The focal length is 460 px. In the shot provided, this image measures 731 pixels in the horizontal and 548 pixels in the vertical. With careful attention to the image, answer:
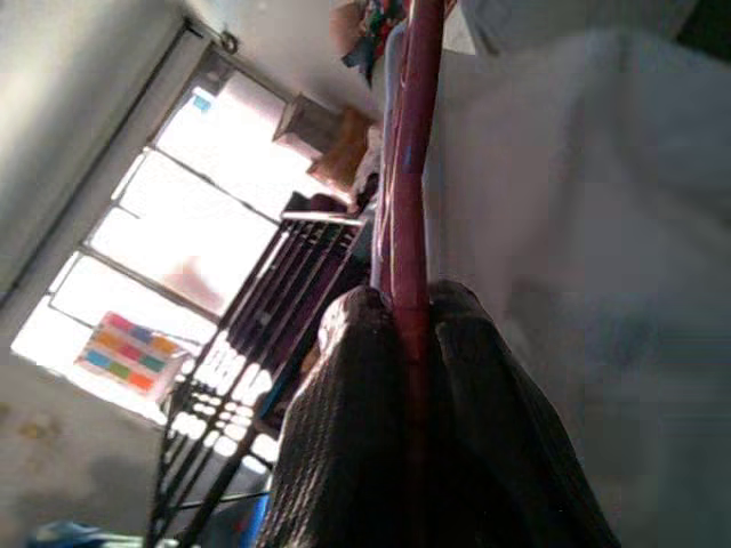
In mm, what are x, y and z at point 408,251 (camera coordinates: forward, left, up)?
(83, -8, 3)

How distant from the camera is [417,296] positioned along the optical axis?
79 mm

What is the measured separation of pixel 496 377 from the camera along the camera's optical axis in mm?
62

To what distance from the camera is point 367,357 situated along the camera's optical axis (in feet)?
0.212

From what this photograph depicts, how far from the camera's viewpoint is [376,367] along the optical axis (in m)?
0.064

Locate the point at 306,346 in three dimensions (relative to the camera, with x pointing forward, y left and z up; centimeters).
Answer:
(53.9, 6.8, -9.3)

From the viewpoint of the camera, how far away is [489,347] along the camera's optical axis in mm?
66

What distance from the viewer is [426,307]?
0.078 m

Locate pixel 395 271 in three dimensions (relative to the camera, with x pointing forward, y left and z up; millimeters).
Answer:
(82, -5, -1)

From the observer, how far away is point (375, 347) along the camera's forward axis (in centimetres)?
6.7

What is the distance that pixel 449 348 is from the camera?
6.6cm

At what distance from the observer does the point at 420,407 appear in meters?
0.068
